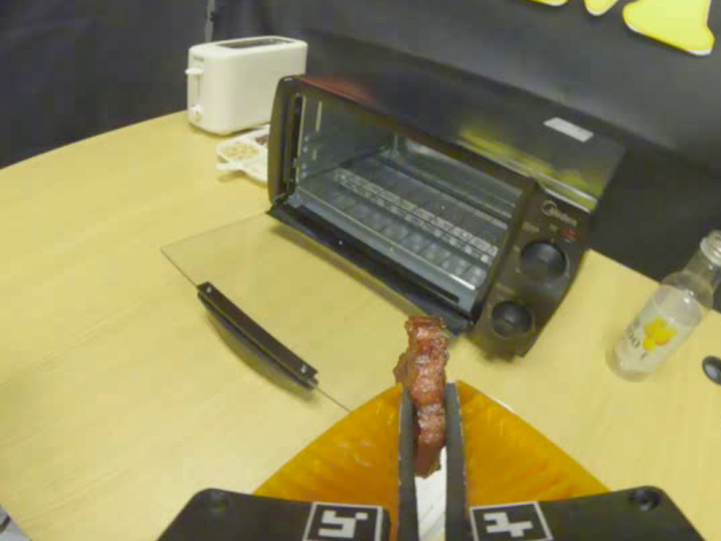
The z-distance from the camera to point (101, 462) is 263 mm.
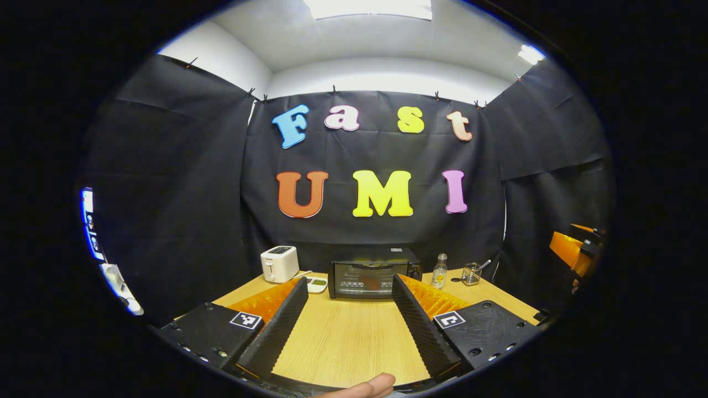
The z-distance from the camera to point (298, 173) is 986 mm.
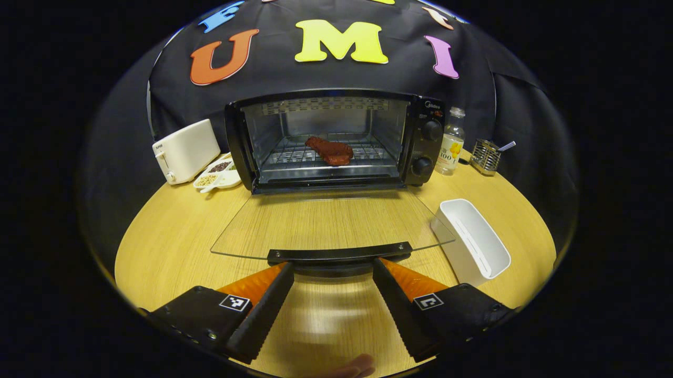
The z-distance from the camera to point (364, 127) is 418 mm.
